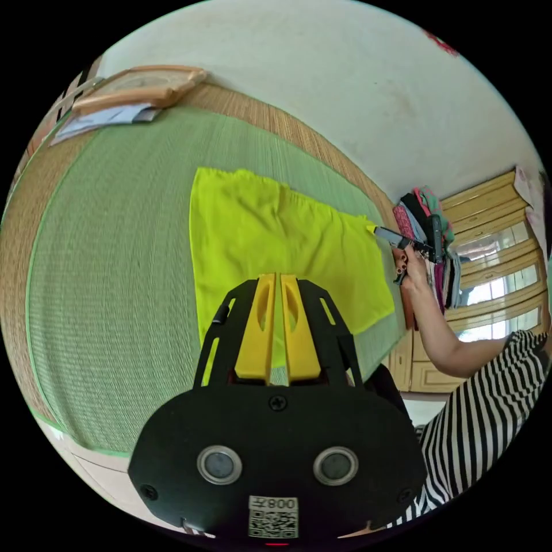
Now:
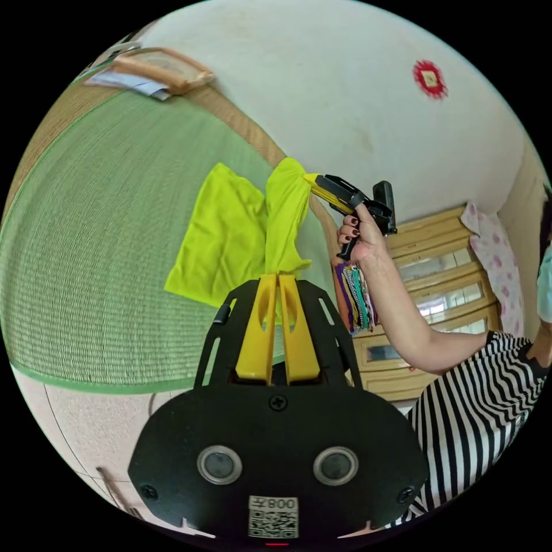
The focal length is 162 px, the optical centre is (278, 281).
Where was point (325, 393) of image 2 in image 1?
on the gripper
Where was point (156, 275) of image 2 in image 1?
[182, 388]
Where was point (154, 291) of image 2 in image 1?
hidden
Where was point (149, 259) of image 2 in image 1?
[168, 373]
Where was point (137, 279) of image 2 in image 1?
[165, 396]
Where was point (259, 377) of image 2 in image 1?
on the gripper
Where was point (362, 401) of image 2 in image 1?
on the gripper
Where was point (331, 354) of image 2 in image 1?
on the gripper
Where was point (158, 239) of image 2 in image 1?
[171, 345]
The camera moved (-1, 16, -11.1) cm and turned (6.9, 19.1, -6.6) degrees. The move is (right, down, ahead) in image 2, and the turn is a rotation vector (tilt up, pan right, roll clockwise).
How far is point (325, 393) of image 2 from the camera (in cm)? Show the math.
Same point in image 1: it moves with the camera, so can't triangulate
Depth by eye ≈ 4.9 cm
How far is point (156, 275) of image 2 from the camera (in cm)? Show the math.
Same point in image 1: (182, 388)
Lens distortion: too large to triangulate
Depth by eye ≈ 21.4 cm
